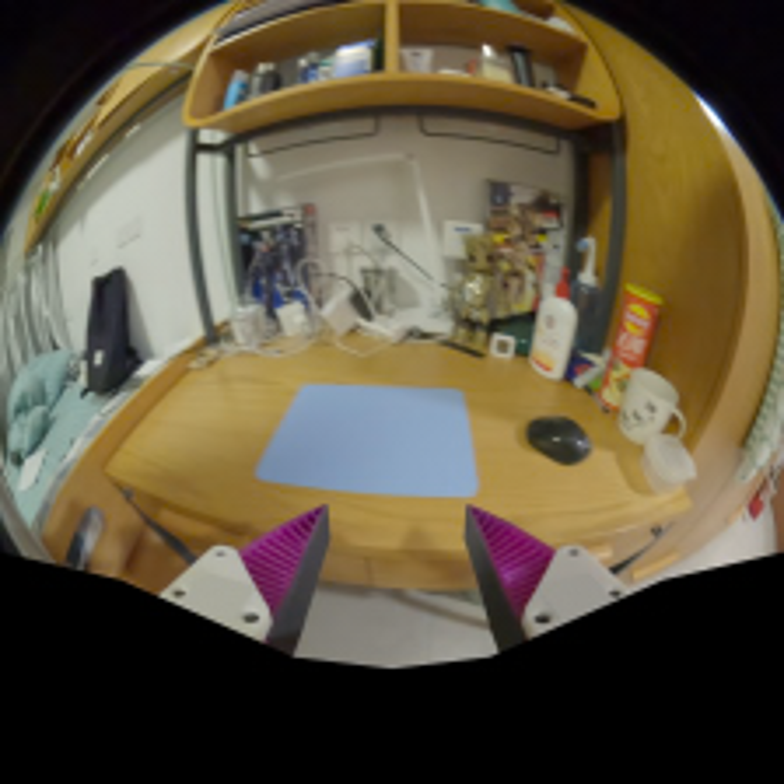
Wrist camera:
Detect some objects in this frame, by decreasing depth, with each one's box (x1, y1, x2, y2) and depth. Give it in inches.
- white power adapter: [276, 301, 308, 336], 26.3 in
- white power adapter: [322, 290, 360, 336], 25.6 in
- white power adapter: [357, 318, 410, 343], 24.3 in
- white lotion bottle: [528, 266, 578, 382], 18.5 in
- blue mouse pad: [256, 385, 480, 497], 15.5 in
- red chips canister: [598, 284, 665, 410], 13.8 in
- black computer mouse: [528, 416, 592, 466], 13.4 in

